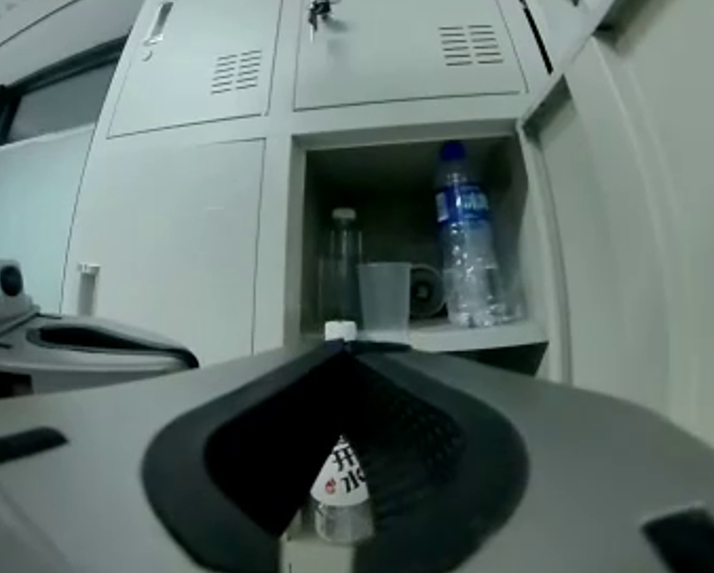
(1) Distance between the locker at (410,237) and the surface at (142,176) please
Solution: 43.9 cm.
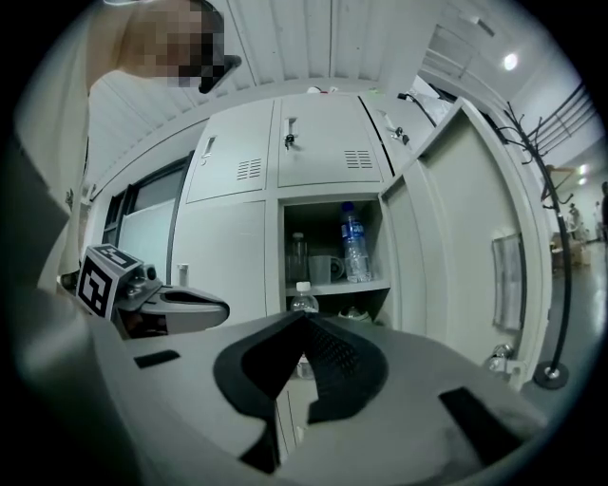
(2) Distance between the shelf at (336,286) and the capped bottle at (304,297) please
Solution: 8.6 cm.
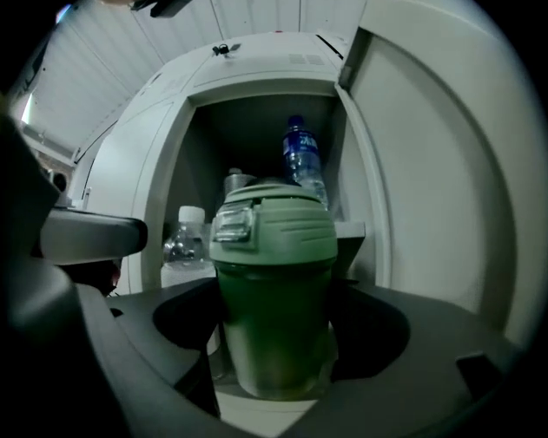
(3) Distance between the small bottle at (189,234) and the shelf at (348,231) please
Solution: 18.5 cm.
